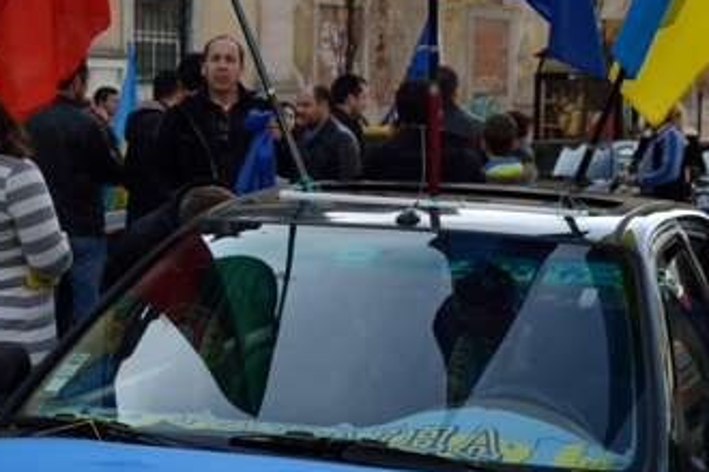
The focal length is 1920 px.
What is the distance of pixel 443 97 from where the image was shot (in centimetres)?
1047

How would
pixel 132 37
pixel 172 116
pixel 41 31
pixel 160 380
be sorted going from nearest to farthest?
pixel 160 380 < pixel 41 31 < pixel 172 116 < pixel 132 37

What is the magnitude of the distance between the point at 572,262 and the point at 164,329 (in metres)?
1.01

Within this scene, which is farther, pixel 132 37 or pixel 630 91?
pixel 132 37

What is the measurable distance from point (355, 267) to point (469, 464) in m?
0.78

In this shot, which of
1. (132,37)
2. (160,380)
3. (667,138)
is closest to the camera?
(160,380)

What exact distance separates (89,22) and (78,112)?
11.0 ft

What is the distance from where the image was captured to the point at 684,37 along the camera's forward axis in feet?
23.0

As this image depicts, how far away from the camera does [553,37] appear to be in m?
7.03

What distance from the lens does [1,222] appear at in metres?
6.40

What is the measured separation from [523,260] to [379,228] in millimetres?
395

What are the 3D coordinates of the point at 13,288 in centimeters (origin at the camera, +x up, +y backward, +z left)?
(-18, -653, 114)

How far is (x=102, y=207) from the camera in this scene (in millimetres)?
10702

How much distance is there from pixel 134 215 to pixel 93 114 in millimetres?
586

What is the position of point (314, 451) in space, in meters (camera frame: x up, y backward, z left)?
(-0.47, -4.21, 0.09)

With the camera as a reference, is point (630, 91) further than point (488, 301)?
Yes

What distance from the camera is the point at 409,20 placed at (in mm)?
30573

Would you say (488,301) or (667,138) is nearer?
(488,301)

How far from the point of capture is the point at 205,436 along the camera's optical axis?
432cm

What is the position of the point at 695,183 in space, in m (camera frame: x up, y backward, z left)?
(0.54, -19.67, -3.50)

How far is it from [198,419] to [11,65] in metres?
2.43

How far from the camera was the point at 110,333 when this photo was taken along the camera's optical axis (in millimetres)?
4800

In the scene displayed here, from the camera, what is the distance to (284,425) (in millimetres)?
4332
